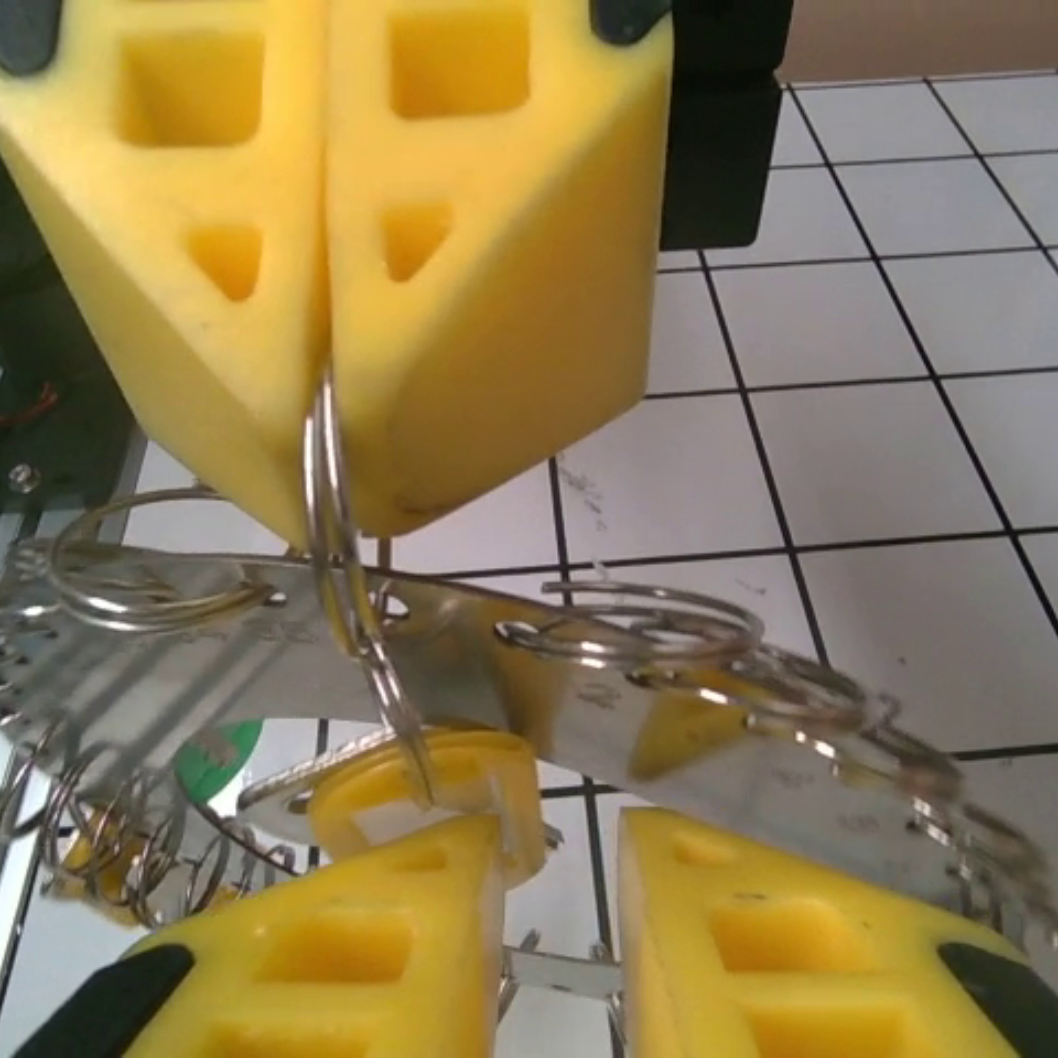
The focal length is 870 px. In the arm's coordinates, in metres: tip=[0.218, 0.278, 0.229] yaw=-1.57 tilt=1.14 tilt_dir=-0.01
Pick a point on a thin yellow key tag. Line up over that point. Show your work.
Thin yellow key tag: at (364, 805)
Where the gripper would land: below the picture
Error right in the picture ≈ -0.022 m
Error up in the picture ≈ 0.006 m
Picture right, in the arm's axes = (cos(yaw), sin(yaw)) = (cos(-1.57), sin(-1.57)) = (0.001, -1.000)
Picture up, in the arm's axes = (-sin(yaw), cos(yaw)) = (1.000, 0.001)
Move = error right · picture right + error up · picture up = -0.022 · (0.001, -1.000) + 0.006 · (1.000, 0.001) = (0.006, 0.022) m
New position = tip + move = (0.218, 0.278) + (0.006, 0.022) = (0.224, 0.300) m
Distance to move = √(0.006² + 0.022²) = 0.023 m
Lined up before the move (within 0.02 m)? 0.023 ≥ 0.02, so no
